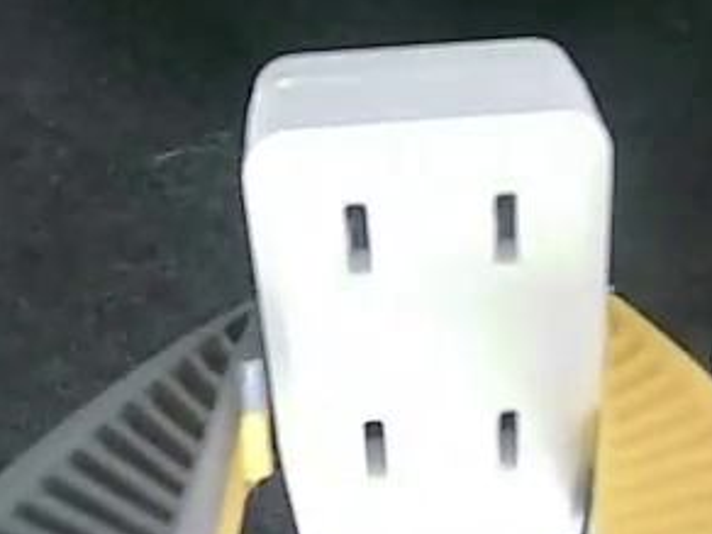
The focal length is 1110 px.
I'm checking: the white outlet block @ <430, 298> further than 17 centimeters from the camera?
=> Nope
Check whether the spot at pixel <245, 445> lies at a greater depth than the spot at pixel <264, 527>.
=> Nope
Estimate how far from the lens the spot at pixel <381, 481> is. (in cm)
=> I'd estimate 11.3 centimeters.
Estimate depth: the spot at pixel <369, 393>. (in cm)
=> Somewhere near 10.7 centimeters.
